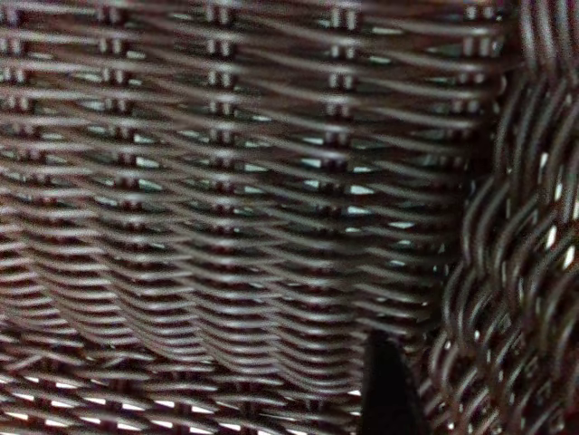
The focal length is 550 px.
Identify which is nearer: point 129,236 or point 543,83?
point 543,83

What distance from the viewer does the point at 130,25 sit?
0.142 metres

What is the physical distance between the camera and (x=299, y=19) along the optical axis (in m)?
0.133

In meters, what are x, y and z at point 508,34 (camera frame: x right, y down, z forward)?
(0.051, -0.043, 0.126)

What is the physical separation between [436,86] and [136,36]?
0.077 metres

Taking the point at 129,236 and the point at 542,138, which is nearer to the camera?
the point at 542,138

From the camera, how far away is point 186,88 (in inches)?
5.81

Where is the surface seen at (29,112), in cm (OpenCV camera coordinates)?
(-7.4, -3.2, 16.2)

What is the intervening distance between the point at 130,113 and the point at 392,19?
2.95 inches

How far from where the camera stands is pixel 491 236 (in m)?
0.140

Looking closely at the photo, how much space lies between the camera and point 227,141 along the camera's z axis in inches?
6.06

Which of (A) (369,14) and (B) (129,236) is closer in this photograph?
(A) (369,14)

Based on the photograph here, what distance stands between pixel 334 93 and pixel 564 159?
0.182 ft

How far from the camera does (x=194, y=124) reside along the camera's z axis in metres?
0.153

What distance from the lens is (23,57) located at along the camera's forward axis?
15.2 cm

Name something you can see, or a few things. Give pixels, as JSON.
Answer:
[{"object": "dark weave", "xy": [235, 182]}]

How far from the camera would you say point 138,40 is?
14.3 centimetres
